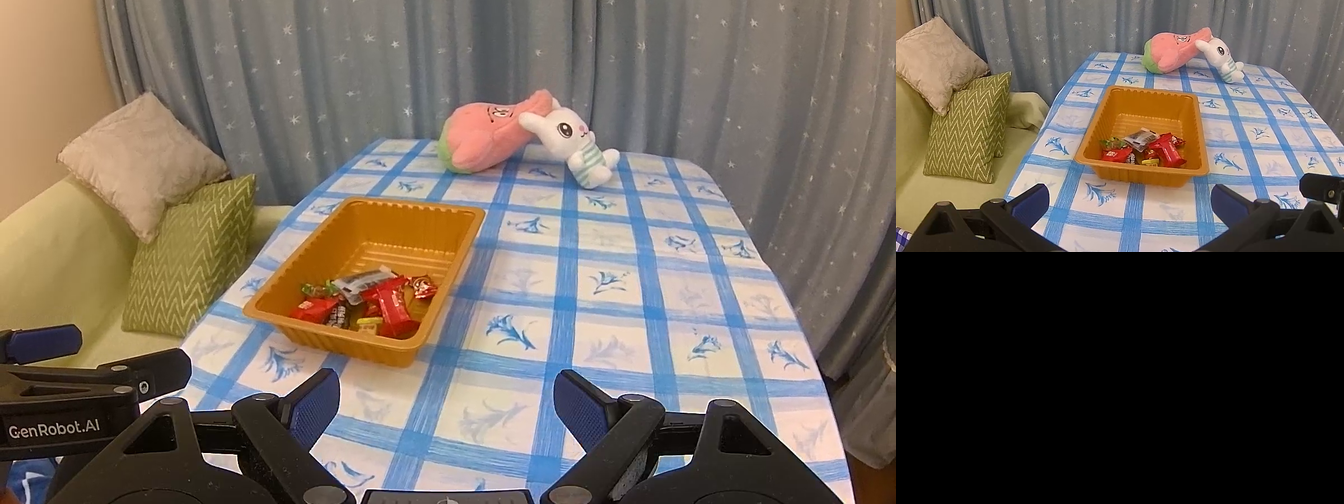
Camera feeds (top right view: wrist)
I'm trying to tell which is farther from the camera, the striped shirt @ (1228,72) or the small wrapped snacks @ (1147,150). The striped shirt
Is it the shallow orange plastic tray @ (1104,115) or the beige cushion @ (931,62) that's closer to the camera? The shallow orange plastic tray
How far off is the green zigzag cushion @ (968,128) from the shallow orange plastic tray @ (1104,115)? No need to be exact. About 0.63 m
